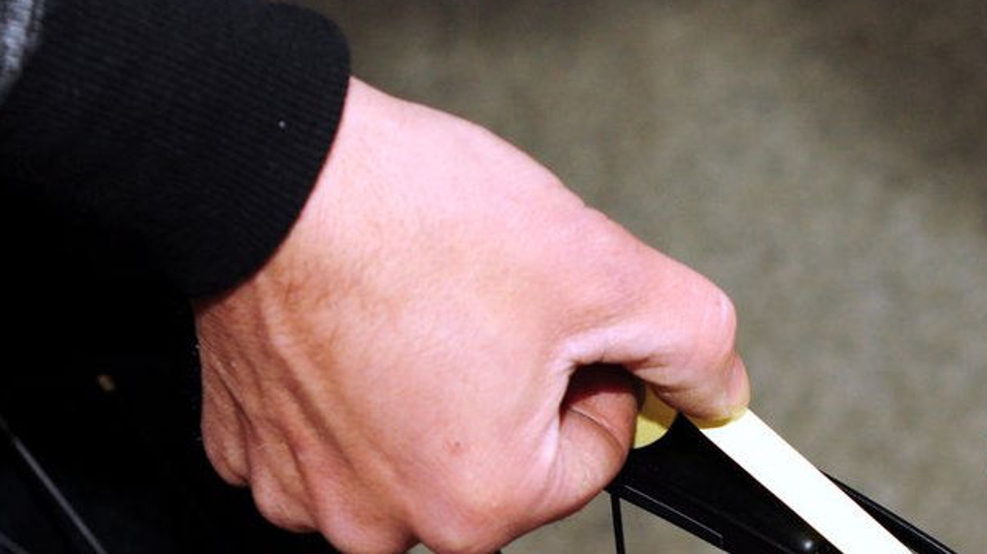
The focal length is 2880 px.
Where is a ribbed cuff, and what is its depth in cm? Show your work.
Position in the image: (168, 117)
Endpoints: (31, 59), (310, 182)
Size in the image = sqrt((310 - 31)**2 + (182 - 59)**2) = 305 px
True size ~ 7.0 cm
Distance from the camera = focal length * true size / size in the image = 2880 * 7.0 / 305 = 66.1 cm
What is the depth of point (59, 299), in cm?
92.4
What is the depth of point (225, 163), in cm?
66.0
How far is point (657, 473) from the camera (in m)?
0.73
